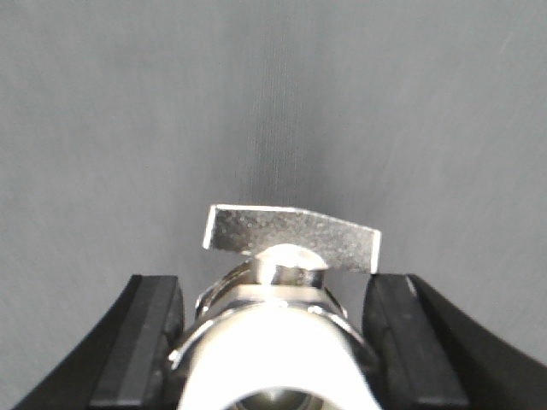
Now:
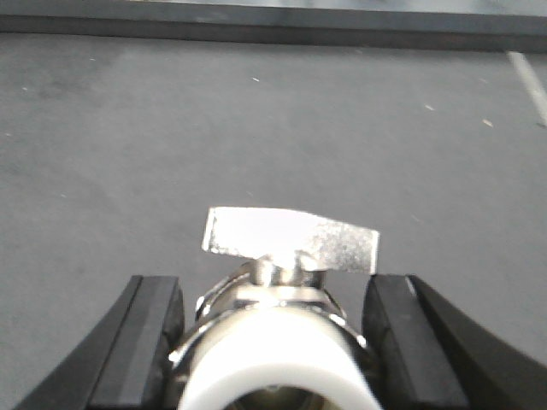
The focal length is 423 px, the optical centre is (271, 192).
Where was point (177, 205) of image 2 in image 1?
[123, 18]
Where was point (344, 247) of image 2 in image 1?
moved
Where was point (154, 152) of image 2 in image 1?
out of view
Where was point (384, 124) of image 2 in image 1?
out of view
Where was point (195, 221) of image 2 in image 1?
[152, 44]
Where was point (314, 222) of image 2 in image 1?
moved
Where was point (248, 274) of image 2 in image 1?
moved
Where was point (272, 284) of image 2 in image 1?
moved
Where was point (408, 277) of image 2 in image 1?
on the gripper
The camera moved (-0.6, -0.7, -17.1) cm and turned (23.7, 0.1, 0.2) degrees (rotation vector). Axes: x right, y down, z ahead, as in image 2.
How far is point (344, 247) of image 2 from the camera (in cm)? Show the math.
Match in image 1: it moved, so can't triangulate
Estimated depth ≈ 13.8 cm
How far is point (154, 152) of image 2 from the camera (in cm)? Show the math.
Match in image 1: out of view, so can't triangulate
Estimated depth ≈ 67.7 cm
